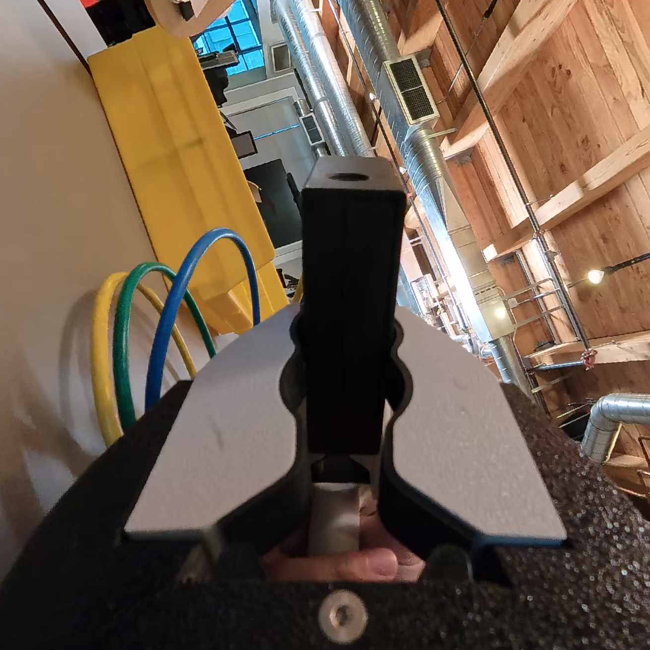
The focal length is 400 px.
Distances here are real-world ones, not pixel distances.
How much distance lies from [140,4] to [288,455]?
7.515 feet

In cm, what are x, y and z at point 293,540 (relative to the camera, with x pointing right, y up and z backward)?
(-1.5, -10.6, -19.1)

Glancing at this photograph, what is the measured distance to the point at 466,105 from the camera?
377.7cm

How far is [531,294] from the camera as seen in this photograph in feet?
14.128

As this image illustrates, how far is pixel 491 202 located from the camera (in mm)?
4538

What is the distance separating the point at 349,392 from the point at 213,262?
28.6 centimetres

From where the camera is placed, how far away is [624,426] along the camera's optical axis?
3.671 metres

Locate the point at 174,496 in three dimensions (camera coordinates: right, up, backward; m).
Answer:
(-0.025, -0.029, -0.067)

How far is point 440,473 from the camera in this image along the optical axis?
0.227 feet

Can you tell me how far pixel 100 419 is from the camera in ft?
0.496

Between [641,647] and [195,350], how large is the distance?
373 mm

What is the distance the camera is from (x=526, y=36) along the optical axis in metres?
2.965

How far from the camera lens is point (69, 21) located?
42.1 cm

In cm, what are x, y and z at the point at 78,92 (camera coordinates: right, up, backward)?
(-19.9, 18.7, -34.6)

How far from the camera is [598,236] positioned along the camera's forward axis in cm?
329.0
